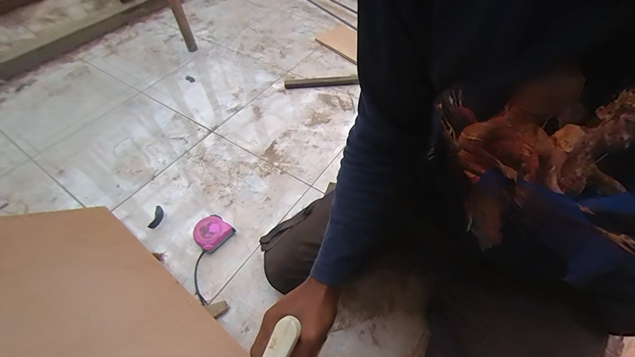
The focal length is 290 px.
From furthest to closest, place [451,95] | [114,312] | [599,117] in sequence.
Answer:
[114,312] > [451,95] > [599,117]

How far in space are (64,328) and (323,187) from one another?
572 mm

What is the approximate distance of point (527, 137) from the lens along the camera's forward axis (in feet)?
0.727

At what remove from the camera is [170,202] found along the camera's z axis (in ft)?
2.598

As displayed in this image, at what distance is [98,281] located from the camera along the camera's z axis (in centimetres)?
53.8

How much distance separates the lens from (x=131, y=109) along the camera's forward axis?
1021mm

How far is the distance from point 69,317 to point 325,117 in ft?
2.566

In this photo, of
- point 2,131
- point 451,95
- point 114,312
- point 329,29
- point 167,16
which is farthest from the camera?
point 167,16

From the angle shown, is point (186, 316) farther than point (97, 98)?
No

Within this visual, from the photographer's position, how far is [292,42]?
1.270 m

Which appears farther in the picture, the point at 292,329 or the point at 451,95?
the point at 292,329

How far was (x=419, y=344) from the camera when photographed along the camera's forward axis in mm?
568

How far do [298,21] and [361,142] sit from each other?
125.0 cm

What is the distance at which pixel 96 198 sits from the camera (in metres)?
0.810

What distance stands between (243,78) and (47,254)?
811 mm

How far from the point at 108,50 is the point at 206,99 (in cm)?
62.5

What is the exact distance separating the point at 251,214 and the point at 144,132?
1.645 feet

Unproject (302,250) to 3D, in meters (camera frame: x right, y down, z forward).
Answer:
(-0.028, 0.131, 0.536)

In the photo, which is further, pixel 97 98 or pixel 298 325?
pixel 97 98

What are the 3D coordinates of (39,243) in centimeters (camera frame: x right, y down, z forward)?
(-52.5, 12.4, 55.6)

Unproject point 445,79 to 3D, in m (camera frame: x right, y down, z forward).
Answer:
(0.104, -0.081, 0.240)

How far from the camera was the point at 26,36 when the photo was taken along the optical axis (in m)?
1.348

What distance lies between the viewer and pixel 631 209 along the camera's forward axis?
0.530 ft
